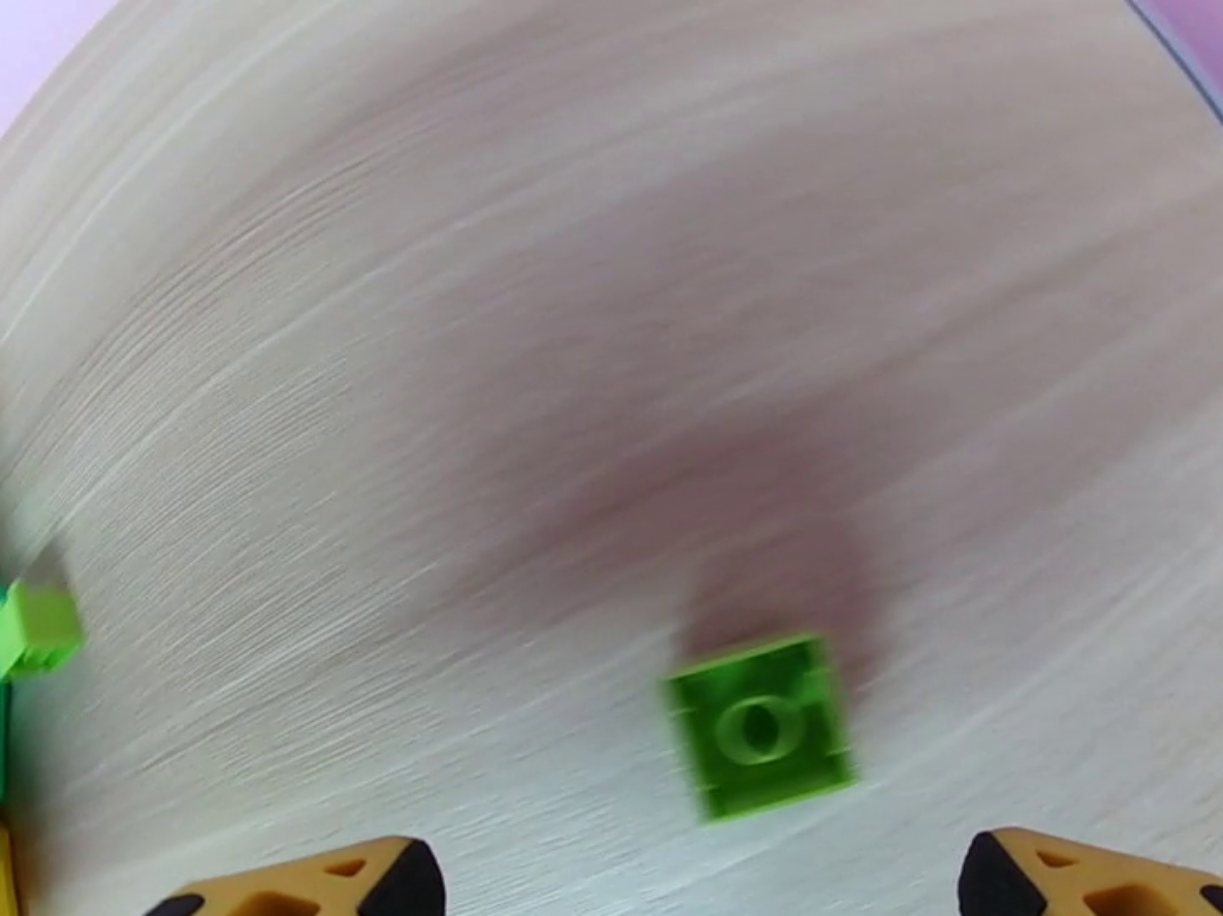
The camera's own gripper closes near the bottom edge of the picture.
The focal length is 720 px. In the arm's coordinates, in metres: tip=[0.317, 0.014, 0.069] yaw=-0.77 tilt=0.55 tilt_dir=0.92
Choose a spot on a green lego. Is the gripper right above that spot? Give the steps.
Green lego: at (755, 713)
Where the gripper would land: (716, 799)
Gap right in the picture ≈ 0.007 m
Gap up in the picture ≈ 0.017 m
Picture right, in the arm's axes = (cos(yaw), sin(yaw)) = (cos(-0.77), sin(-0.77)) = (0.718, -0.696)
Picture up, in the arm's axes = (-sin(yaw), cos(yaw)) = (0.696, 0.718)
Move = gap right × picture right + gap up × picture up = 0.007 × (0.718, -0.696) + 0.017 × (0.696, 0.718) = (0.017, 0.007) m
Target = tip + move = (0.317, 0.014) + (0.017, 0.007) = (0.334, 0.021) m
Length of the move = √(0.017² + 0.007²) = 0.018 m
Lined up (within 0.02 m)? 0.018 < 0.02, so yes
